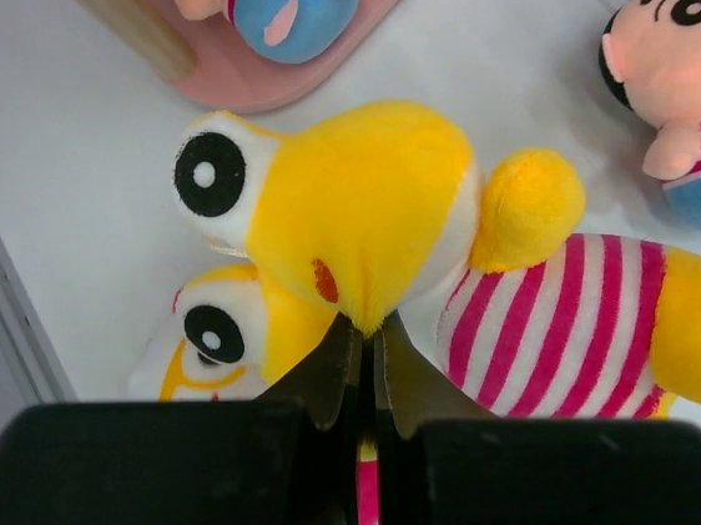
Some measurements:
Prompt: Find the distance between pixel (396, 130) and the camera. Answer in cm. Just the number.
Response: 12.7

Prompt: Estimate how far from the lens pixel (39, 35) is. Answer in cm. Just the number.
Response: 40.9

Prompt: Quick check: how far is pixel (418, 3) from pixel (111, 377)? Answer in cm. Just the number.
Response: 37.3

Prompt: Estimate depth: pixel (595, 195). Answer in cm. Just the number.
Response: 33.8

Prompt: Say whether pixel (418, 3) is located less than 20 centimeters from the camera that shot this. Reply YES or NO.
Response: NO

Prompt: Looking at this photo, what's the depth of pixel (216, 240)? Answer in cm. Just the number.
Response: 14.7

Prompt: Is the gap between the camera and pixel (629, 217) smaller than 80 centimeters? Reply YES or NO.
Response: YES

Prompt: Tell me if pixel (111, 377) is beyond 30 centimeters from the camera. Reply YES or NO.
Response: YES

